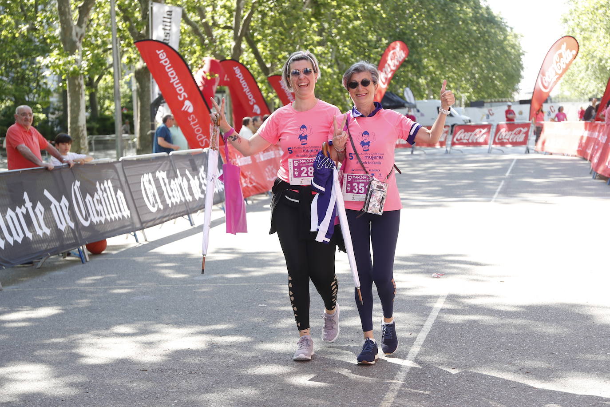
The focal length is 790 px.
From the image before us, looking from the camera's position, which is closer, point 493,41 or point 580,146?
point 580,146

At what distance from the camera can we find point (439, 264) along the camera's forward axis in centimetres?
851

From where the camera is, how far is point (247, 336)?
19.2 feet

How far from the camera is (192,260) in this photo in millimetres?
9539

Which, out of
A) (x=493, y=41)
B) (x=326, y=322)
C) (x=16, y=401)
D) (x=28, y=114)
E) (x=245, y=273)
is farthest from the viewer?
(x=493, y=41)

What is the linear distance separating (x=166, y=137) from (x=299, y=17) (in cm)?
1225

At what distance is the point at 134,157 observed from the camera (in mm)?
11633

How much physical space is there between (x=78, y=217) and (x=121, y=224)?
1118 mm

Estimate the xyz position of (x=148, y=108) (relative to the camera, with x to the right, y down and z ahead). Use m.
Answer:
(-5.72, -3.47, 28.84)

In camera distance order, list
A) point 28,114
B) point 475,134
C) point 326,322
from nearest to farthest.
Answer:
point 326,322 → point 28,114 → point 475,134

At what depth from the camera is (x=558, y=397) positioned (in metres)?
4.34

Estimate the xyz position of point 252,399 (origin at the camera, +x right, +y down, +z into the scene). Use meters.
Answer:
(-0.30, 1.11, 4.48)

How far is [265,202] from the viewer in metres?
15.9

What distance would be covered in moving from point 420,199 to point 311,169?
10.4 metres

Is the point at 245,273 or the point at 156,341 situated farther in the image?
the point at 245,273

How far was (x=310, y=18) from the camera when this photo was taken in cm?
2777

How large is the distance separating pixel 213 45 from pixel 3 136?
71.1 feet

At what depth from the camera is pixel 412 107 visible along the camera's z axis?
49594mm

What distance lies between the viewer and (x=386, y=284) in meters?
5.09

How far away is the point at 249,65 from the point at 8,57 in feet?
56.7

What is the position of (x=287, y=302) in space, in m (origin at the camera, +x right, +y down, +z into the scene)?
(-0.16, 0.88, 6.98)

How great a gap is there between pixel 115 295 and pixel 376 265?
3.47 m
